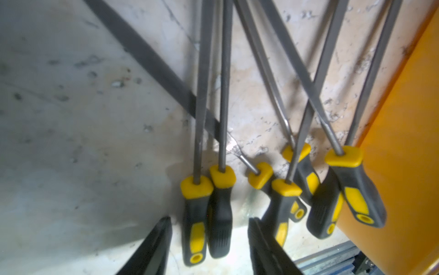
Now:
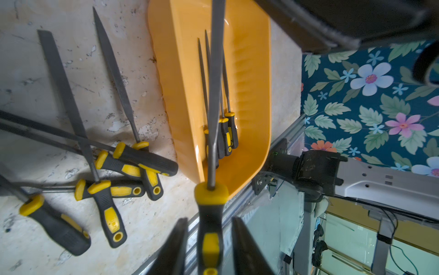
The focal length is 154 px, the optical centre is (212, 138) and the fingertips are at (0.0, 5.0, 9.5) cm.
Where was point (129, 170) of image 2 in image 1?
[311, 181]
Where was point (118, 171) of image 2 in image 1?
[301, 177]
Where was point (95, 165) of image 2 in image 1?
[298, 158]
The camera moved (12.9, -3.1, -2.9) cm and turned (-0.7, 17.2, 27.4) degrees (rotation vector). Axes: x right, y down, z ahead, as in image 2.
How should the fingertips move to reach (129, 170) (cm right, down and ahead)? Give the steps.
In image 1: (311, 181)
Lens distortion: small
Corrected for the turn = (311, 181) rotated by (0.7, -17.2, -27.4) degrees = (263, 140)
Parallax in x = 263 - 129 = 134 px
Pixels from centre = 263 - 212 = 51 px
Depth = (focal length * move right - pixels from centre * move ahead) / parallax = (154 * 12.9 - 51 * (-2.9)) / 134 = (1986.6 - (-147.9)) / 134 = 2134.5 / 134 = 15.9 cm
Right of the camera ~ -8.5 cm
Down from the camera ~ 3.1 cm
From the fingertips = (right, down, depth) - fingertips = (-8.5, 3.1, 15.9) - (0.0, 5.0, 9.5) = (-8.5, -1.9, 6.4) cm
Is that point where the fingertips would close? no
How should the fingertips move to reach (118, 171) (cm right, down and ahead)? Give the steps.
In image 1: (301, 177)
Lens distortion: small
Corrected for the turn = (301, 177) rotated by (0.7, -17.2, -27.4) degrees = (255, 141)
Parallax in x = 255 - 118 = 137 px
Pixels from centre = 255 - 212 = 43 px
Depth = (focal length * move right - pixels from centre * move ahead) / parallax = (154 * 12.9 - 43 * (-2.9)) / 137 = (1986.6 - (-124.7)) / 137 = 2111.3 / 137 = 15.4 cm
Right of the camera ~ -9.4 cm
Down from the camera ~ 3.1 cm
From the fingertips = (right, down, depth) - fingertips = (-9.4, 3.1, 15.4) - (0.0, 5.0, 9.5) = (-9.4, -1.9, 5.9) cm
Is that point where the fingertips would close? no
